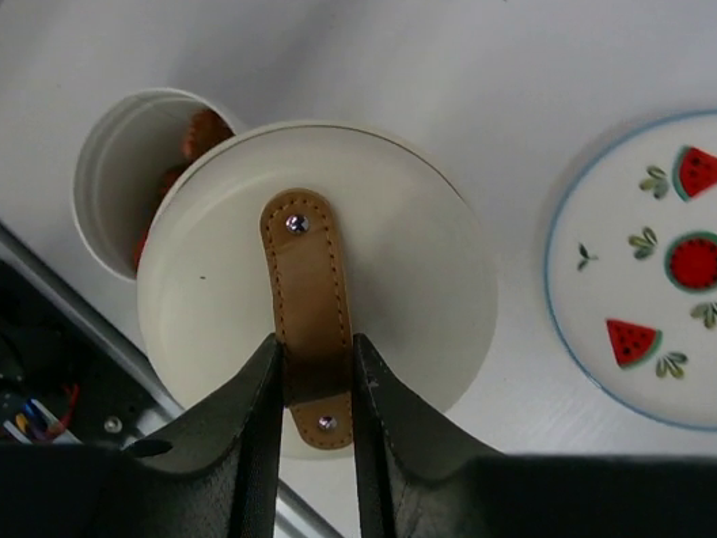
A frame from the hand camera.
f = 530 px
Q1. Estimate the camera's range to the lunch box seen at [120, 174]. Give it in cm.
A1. 30.2

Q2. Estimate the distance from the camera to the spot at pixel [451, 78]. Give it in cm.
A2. 39.0

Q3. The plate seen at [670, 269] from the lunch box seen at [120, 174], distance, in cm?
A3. 35.6

